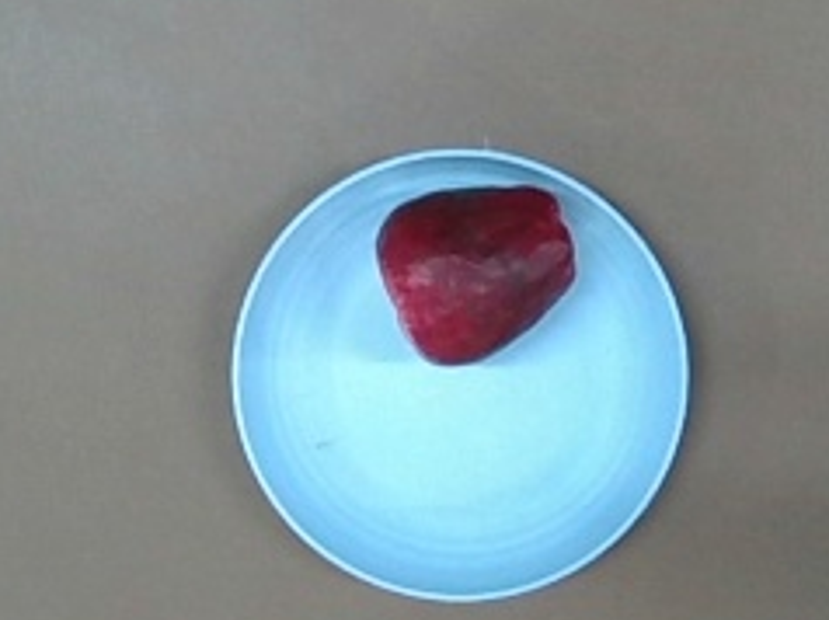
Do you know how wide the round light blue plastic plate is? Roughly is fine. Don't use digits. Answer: twenty centimetres
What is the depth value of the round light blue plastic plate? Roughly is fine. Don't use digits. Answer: sixty-one centimetres
